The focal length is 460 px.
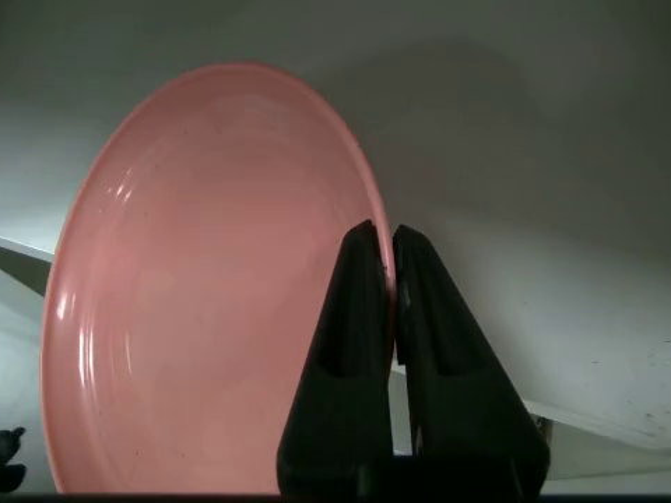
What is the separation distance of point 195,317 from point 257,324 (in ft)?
0.106

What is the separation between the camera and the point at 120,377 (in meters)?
0.197

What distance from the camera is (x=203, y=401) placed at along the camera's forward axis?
17.6 cm

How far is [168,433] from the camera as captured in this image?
7.13 inches

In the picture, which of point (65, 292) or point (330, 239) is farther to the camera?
point (65, 292)

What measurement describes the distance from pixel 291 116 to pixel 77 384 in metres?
0.149

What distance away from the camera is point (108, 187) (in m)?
0.199

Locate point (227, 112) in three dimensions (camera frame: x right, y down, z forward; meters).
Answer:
(-0.040, -0.051, 0.170)

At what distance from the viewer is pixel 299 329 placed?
15.5 cm

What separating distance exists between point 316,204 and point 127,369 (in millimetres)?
115

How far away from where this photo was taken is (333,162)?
0.468ft

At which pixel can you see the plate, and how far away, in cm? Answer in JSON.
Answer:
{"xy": [201, 280], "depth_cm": 18.4}

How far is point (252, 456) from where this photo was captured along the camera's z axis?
15.9 centimetres

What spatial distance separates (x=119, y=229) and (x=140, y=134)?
0.143 feet

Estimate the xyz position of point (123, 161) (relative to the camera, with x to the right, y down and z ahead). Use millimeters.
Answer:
(-89, -38, 195)

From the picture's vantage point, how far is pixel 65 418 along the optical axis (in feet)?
0.640
